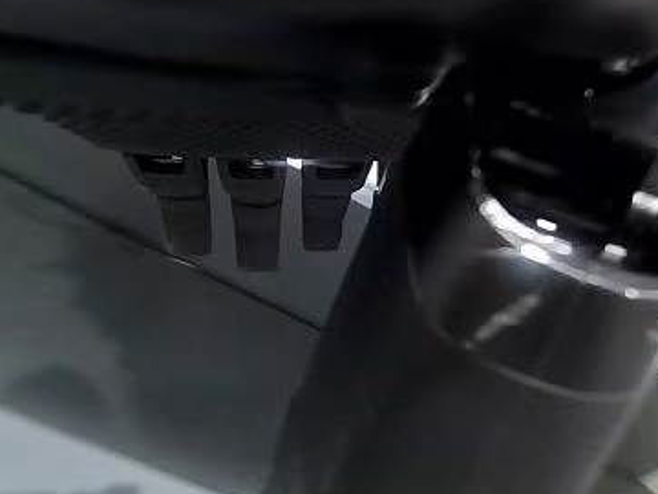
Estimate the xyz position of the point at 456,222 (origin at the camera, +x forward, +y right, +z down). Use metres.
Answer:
(0.056, 0.013, -0.002)

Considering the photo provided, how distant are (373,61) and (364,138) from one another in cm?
1.7

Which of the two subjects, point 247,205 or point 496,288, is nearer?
point 496,288

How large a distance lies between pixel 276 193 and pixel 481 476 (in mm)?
97

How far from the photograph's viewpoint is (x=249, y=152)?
80mm

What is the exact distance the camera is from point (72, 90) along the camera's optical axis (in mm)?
62

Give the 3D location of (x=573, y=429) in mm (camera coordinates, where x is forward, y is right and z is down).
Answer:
(61, 27, 20)

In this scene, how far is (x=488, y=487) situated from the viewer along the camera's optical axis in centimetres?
6.5

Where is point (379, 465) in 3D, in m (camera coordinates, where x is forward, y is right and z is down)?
(0.067, 0.006, 0.027)

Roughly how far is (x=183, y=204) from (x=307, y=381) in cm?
7.7

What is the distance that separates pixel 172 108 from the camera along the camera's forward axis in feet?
0.22

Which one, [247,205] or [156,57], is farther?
[247,205]

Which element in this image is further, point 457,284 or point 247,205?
point 247,205

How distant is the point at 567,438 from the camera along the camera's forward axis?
0.203 feet

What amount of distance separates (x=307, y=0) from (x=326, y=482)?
0.188ft

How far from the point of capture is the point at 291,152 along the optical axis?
8.1 cm

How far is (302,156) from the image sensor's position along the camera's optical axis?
0.268 feet

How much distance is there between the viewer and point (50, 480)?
406mm

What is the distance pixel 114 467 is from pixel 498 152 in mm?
453

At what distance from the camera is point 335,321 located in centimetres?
7.5

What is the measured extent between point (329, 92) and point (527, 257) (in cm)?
2.8
